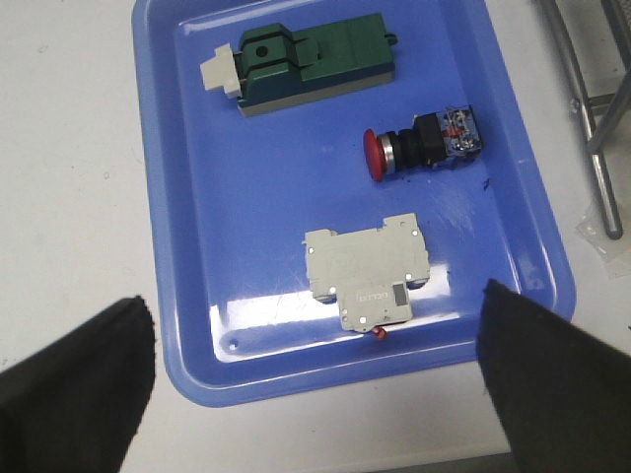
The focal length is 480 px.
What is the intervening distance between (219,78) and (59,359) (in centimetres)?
30.4

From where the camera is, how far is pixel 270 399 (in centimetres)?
33.0

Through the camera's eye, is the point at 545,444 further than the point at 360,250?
No

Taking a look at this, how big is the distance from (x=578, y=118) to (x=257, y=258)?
244 millimetres

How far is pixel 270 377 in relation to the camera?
307 millimetres

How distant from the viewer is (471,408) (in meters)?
0.31

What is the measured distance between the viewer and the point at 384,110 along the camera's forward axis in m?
0.37

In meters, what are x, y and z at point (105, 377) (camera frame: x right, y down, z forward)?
(-0.034, 0.027, 0.079)

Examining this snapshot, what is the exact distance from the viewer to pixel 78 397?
72 mm

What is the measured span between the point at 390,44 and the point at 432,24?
4.9cm

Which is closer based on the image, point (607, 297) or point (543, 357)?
point (543, 357)

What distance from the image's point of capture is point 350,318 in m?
0.30

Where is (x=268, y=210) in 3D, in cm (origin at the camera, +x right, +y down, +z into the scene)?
(-3.6, -0.3, 36.1)

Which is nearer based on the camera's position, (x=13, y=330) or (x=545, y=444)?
(x=545, y=444)

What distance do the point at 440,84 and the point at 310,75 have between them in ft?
0.33

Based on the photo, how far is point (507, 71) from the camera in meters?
0.33

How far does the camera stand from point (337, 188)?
35.8 centimetres

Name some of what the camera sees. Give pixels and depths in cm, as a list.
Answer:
- blue tray (187, 245): 34.8 cm
- button (422, 144): 32.7 cm
- green block (306, 64): 35.0 cm
- white breaker (370, 272): 30.4 cm
